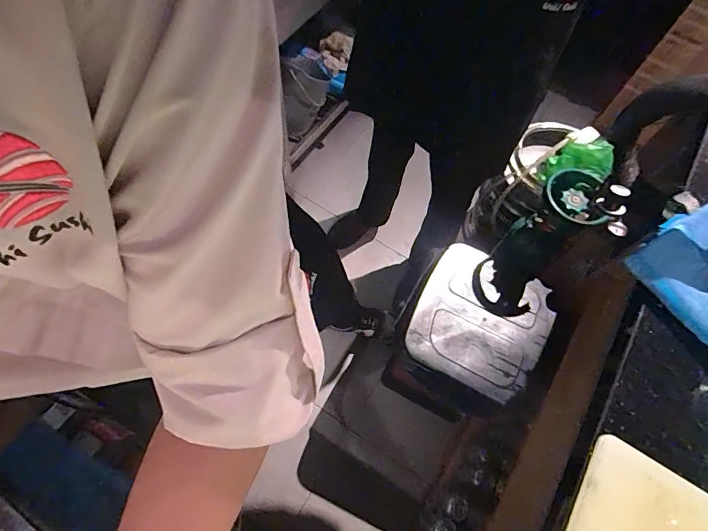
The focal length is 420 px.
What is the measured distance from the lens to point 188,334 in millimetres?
207

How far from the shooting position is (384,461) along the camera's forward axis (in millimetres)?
1163

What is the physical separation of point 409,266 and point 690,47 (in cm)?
109.0

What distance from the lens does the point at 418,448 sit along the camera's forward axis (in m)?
1.161

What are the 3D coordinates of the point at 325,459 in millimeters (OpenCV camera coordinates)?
(-82, 550, 1180)

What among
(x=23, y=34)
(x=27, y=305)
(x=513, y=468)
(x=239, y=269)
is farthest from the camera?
(x=513, y=468)

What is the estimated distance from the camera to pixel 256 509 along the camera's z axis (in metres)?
1.073

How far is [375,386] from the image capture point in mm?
1240

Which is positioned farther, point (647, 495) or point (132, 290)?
point (647, 495)

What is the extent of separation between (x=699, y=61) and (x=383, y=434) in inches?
58.63

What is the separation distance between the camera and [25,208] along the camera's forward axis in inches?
5.71

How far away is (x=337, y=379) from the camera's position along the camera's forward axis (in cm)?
126.2

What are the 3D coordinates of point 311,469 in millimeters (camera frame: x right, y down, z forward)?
(-118, 573, 1166)

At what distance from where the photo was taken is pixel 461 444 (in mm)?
1130

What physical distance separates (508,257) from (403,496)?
0.704 meters

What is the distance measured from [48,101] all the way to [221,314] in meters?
0.109

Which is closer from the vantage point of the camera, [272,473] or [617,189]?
[617,189]

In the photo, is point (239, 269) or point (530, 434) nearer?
point (239, 269)

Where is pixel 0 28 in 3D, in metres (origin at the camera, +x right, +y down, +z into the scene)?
(-0.090, -0.060, 0.106)

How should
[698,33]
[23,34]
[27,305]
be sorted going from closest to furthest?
[23,34]
[27,305]
[698,33]

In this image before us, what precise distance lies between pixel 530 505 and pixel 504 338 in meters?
0.445

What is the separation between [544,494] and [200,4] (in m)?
1.189

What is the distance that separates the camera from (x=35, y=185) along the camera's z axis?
14.1 cm
